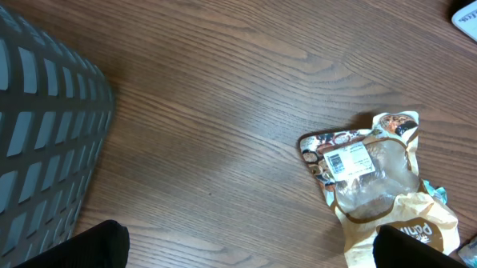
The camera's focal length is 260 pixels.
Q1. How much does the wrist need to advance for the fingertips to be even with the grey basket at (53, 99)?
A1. about 8.7 centimeters

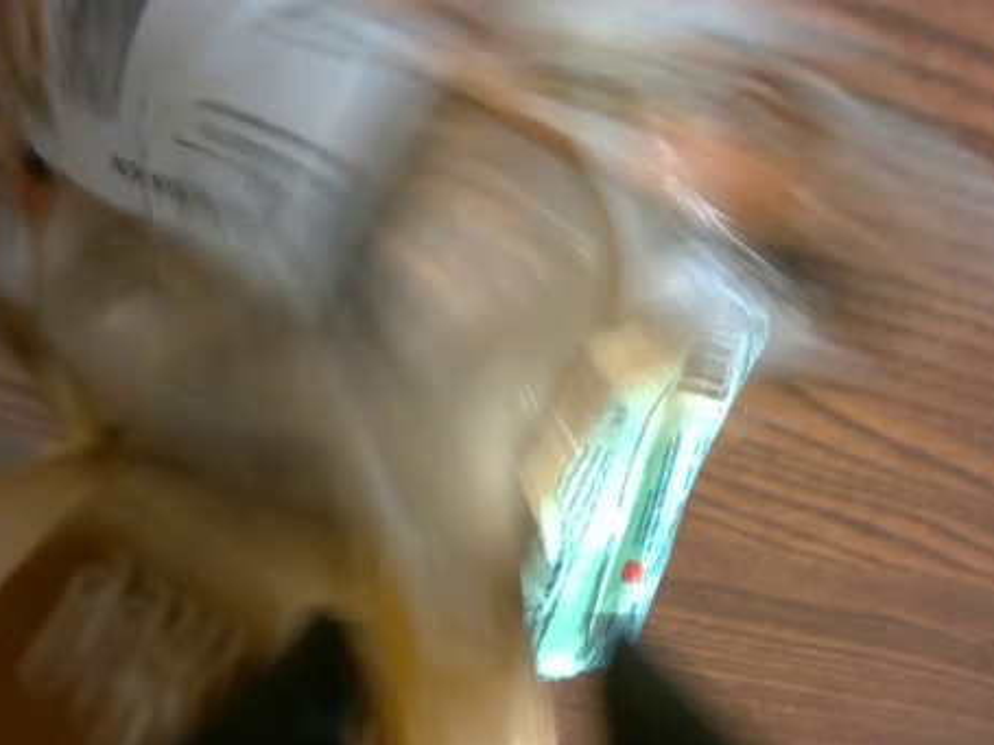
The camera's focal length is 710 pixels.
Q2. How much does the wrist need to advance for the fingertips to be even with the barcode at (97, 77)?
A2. about 8.3 centimeters

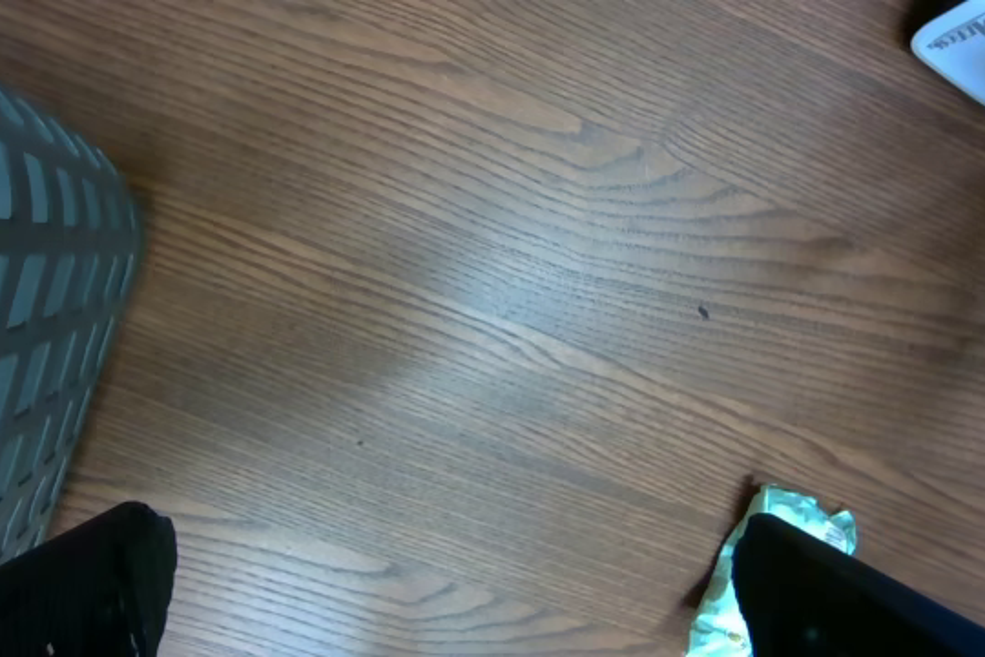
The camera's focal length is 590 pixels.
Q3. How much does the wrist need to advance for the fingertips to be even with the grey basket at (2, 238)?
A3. about 8.7 centimeters

